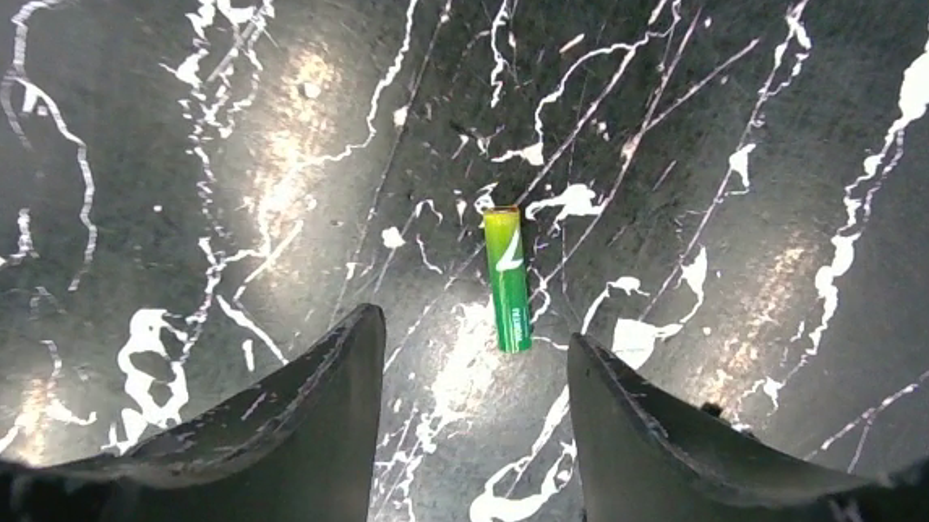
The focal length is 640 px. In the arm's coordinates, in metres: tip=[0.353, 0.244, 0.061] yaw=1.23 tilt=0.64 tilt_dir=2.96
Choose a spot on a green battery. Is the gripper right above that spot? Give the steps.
Green battery: pixel (508, 271)
Going straight down, the gripper lands at: (489, 304)
Offset right in the picture ≈ 0.006 m
Offset up in the picture ≈ 0.011 m
Picture right, in the arm's axes = (cos(yaw), sin(yaw)) = (cos(1.23), sin(1.23)) = (0.334, 0.942)
Picture up, in the arm's axes = (-sin(yaw), cos(yaw)) = (-0.942, 0.334)
Move = offset right × picture right + offset up × picture up = 0.006 × (0.334, 0.942) + 0.011 × (-0.942, 0.334) = (-0.008, 0.009) m
Target = tip + move = (0.353, 0.244) + (-0.008, 0.009) = (0.345, 0.253) m
Distance to move = √((-0.008)² + 0.009²) = 0.012 m
Lined up (within 0.02 m)? 0.012 < 0.02, so yes
